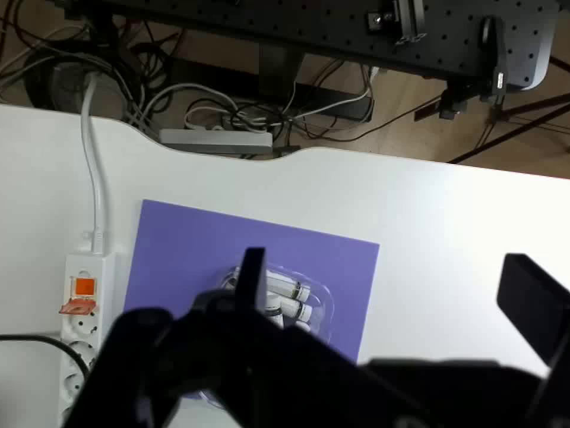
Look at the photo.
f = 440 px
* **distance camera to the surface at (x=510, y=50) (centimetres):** 55.7
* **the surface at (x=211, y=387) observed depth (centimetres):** 11.7
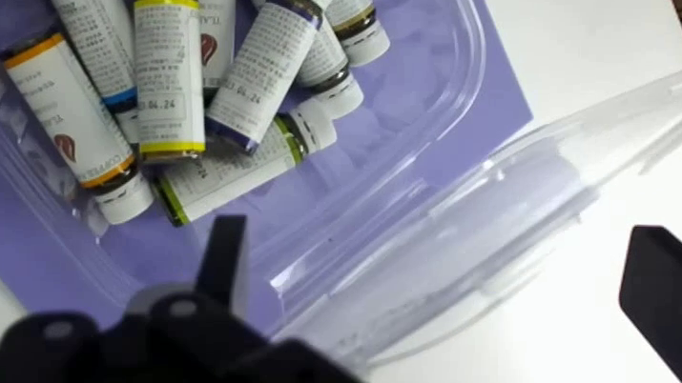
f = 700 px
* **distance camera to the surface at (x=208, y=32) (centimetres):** 27.4
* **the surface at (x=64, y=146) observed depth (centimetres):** 26.4
